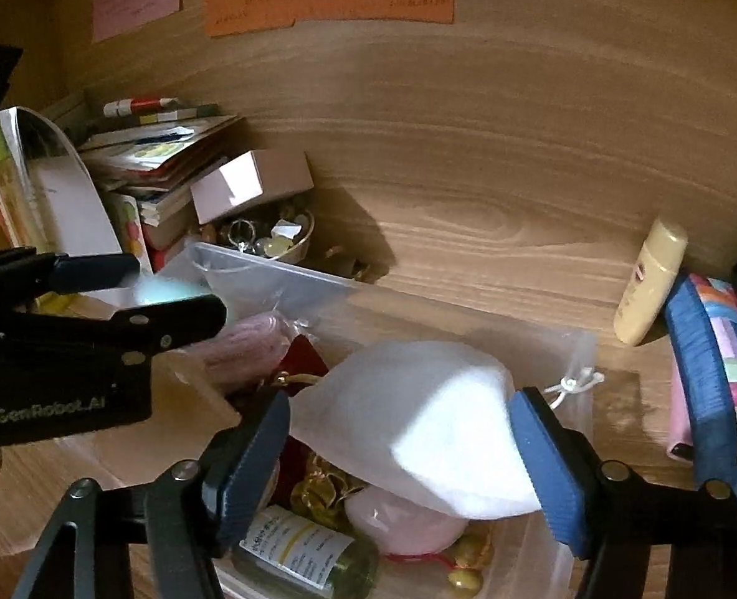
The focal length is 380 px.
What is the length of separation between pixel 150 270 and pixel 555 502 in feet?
1.020

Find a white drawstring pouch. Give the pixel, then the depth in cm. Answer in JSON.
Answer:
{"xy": [429, 419], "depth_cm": 12.3}

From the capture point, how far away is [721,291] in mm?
194

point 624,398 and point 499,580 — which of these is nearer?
point 499,580

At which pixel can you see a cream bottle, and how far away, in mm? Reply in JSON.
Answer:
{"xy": [653, 282], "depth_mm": 213}

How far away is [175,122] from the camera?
25.9 centimetres

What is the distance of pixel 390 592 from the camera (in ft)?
0.473

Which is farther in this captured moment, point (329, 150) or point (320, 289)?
point (329, 150)

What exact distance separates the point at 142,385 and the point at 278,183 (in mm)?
207

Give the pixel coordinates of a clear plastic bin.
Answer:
(554, 581)

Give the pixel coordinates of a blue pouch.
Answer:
[734,388]

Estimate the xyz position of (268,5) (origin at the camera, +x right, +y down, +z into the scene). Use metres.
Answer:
(-0.083, -0.226, 0.226)

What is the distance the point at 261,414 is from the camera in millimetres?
97

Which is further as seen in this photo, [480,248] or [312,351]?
[480,248]

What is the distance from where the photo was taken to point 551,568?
9.1 centimetres

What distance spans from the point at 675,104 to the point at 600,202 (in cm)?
9.8

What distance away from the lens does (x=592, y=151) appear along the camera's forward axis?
0.731ft

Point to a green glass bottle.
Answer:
[311, 560]

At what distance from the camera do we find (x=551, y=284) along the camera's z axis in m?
0.298

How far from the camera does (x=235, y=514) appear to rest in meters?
0.070

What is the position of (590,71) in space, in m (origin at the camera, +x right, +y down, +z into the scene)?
(0.143, -0.152, 0.190)

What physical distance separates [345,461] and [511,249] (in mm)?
230
